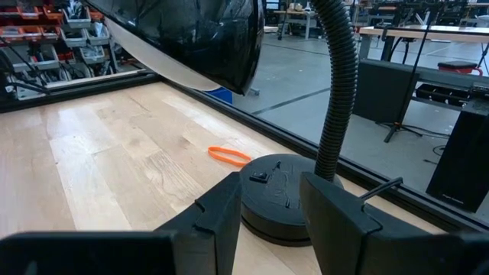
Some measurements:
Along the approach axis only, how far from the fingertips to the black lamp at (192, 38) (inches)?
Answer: 2.6 inches
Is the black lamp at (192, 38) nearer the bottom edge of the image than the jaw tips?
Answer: Nope
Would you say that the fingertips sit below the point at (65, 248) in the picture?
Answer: Nope
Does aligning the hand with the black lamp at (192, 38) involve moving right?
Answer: Nope
